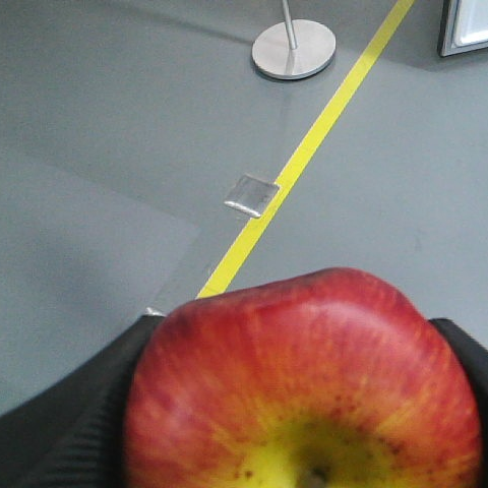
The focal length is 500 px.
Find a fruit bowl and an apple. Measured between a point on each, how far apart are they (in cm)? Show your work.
Fruit bowl: pixel (59, 439), depth ≈ 7.3 cm
Apple: pixel (312, 380), depth ≈ 9.1 cm
Offset across the image ≈ 3.7 cm
Depth offset = 9.1 - 7.3 = 1.8 cm
Straight-line distance = √(offset across the image² + depth offset²) = √(3.7² + 1.8²) = 4.1 cm
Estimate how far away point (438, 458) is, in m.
0.09
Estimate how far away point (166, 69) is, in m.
1.74
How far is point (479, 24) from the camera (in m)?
1.44
